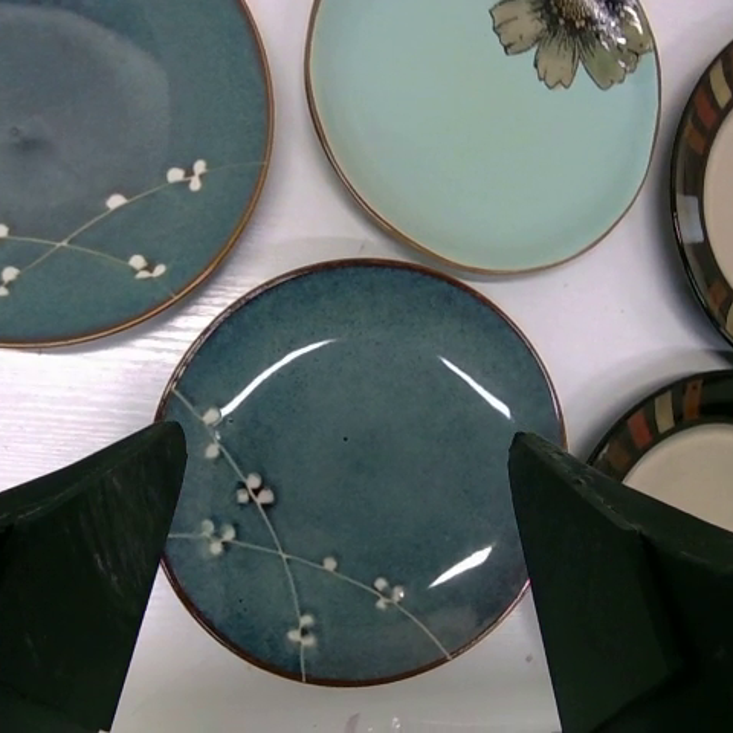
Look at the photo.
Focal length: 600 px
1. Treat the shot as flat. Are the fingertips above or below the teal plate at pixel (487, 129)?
Below.
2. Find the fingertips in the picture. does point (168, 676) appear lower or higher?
Lower.
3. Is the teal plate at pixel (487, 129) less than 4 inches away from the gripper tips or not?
Nope.
